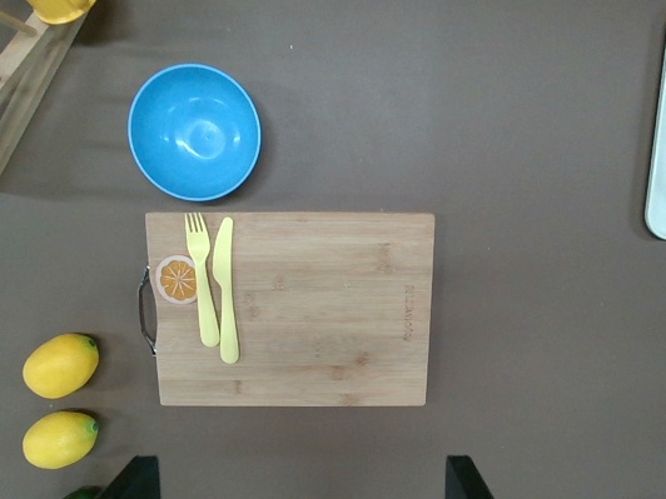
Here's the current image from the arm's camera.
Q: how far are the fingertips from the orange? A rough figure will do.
17 inches
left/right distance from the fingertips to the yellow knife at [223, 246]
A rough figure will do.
left 5 inches
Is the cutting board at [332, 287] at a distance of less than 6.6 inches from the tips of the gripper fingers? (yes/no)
no
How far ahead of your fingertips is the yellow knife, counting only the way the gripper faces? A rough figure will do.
16 inches
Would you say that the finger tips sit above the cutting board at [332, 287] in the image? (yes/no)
no
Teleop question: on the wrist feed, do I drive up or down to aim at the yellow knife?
up
